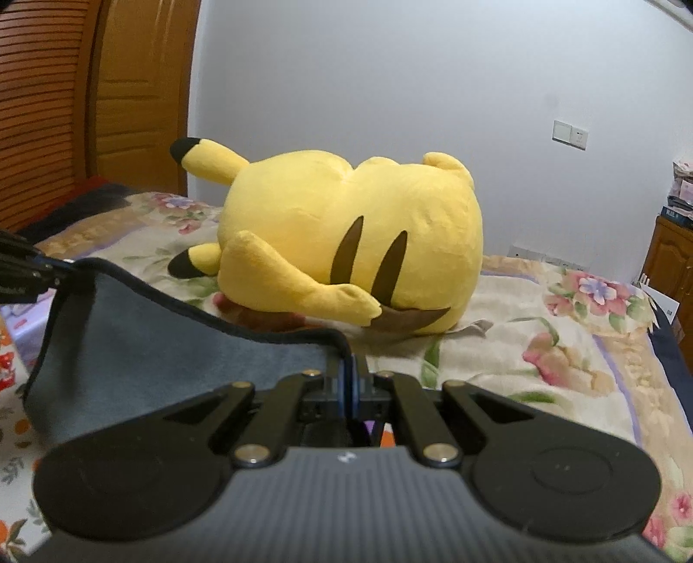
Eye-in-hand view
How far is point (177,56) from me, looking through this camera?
1.245 meters
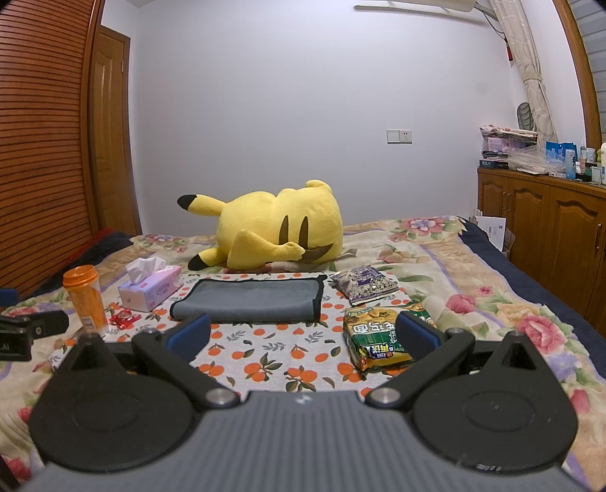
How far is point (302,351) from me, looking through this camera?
0.413 meters
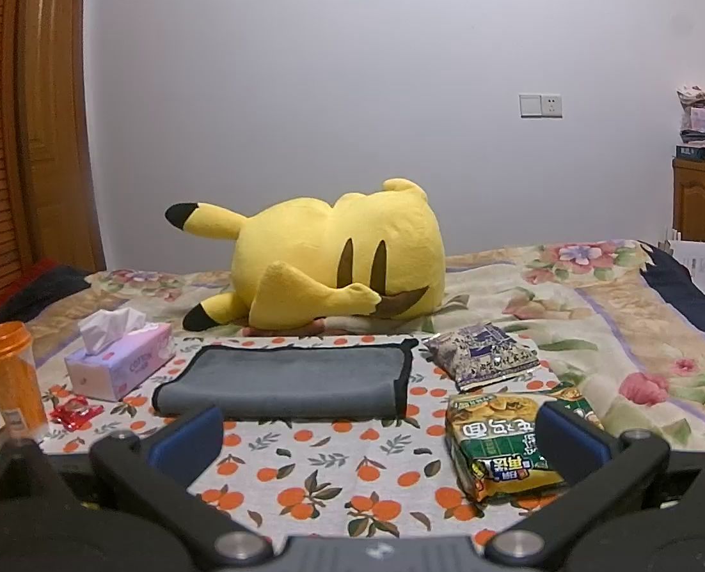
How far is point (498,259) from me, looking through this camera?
1.070 meters
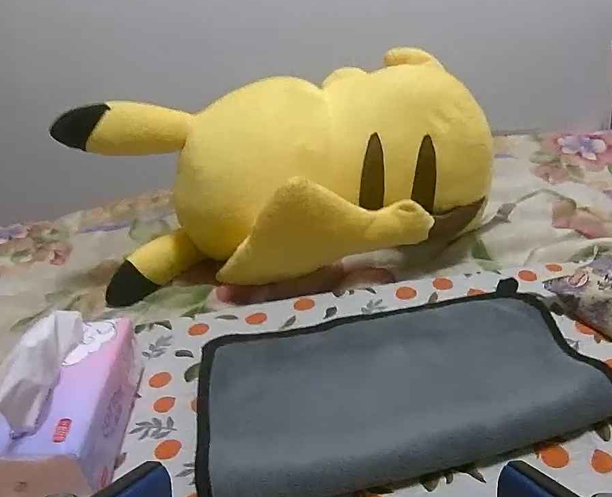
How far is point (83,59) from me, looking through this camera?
1.418 meters
